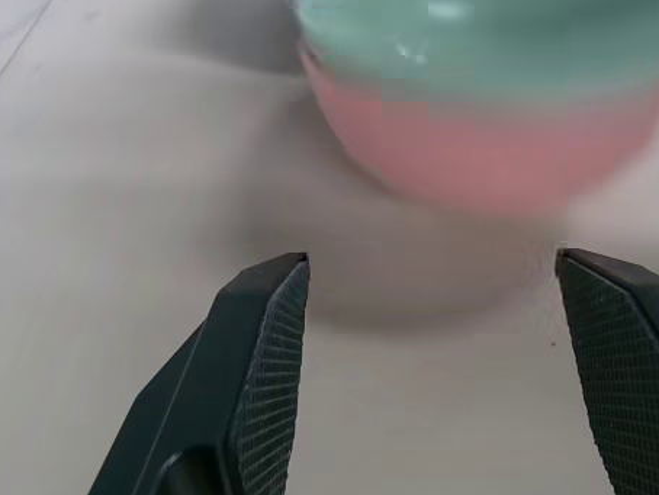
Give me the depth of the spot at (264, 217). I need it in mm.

approximately 221mm

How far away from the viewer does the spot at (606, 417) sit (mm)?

approximately 79mm

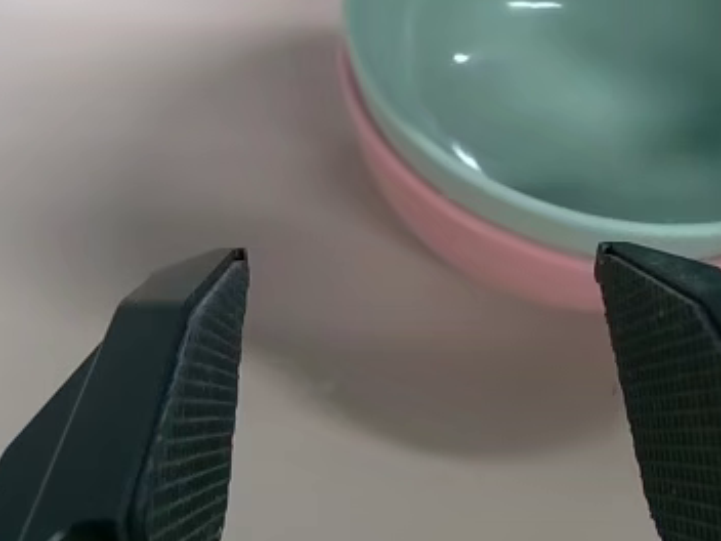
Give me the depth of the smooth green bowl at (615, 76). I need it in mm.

approximately 250mm

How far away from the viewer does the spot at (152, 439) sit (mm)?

approximately 65mm

